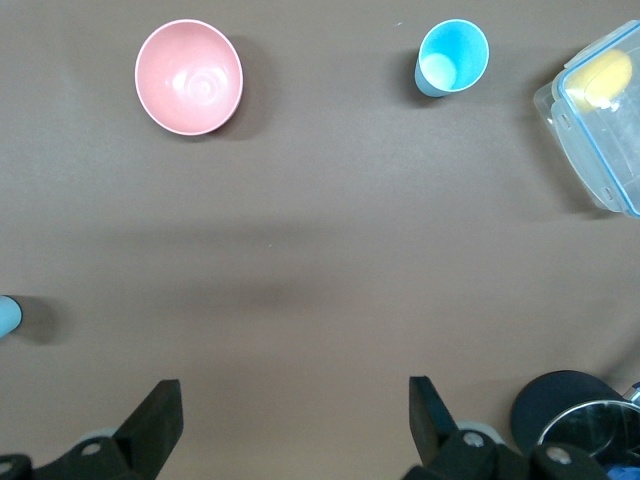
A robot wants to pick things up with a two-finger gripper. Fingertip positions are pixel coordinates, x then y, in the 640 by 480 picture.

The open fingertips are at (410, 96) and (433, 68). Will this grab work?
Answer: Yes

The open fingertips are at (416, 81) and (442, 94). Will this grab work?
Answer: No

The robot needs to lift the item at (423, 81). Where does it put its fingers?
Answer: [[422, 98], [437, 79]]

